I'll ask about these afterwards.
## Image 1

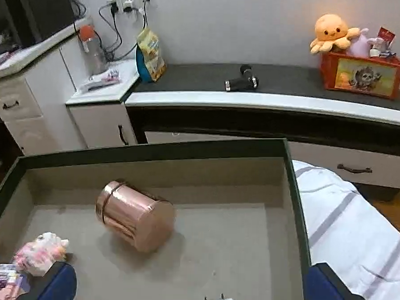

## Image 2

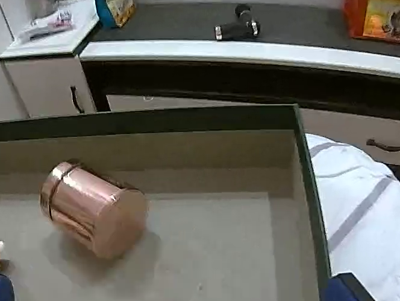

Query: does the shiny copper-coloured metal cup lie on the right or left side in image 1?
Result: left
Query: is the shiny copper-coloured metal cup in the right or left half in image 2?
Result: left
